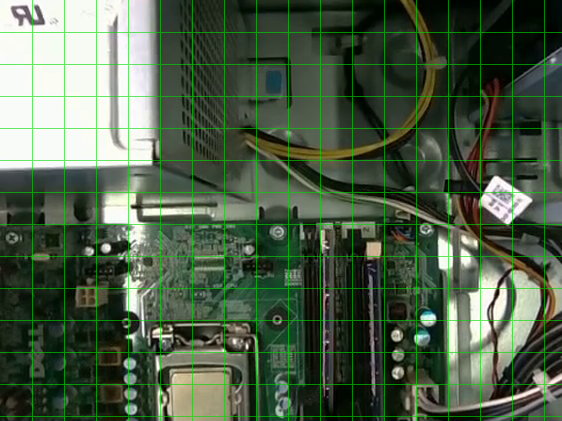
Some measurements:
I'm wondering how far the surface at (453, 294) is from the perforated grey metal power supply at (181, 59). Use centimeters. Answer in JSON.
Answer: {"answer_cm": 18}
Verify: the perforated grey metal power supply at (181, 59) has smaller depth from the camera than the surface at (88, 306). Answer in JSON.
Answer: {"answer": true}
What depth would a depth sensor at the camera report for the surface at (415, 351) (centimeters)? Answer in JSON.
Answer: {"answer_cm": 21}
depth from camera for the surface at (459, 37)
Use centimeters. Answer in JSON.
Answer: {"answer_cm": 23}
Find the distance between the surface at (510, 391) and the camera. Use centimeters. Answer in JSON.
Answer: {"answer_cm": 16}
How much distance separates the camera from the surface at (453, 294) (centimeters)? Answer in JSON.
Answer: {"answer_cm": 23}
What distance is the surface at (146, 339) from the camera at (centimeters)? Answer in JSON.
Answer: {"answer_cm": 23}
